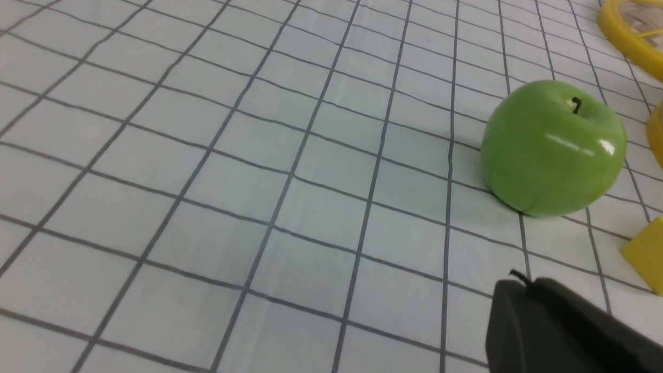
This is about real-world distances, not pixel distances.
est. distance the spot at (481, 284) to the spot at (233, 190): 14.5cm
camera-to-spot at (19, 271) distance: 20.8cm
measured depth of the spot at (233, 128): 29.8cm
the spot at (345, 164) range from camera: 30.1cm
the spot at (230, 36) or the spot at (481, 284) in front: The spot at (481, 284)
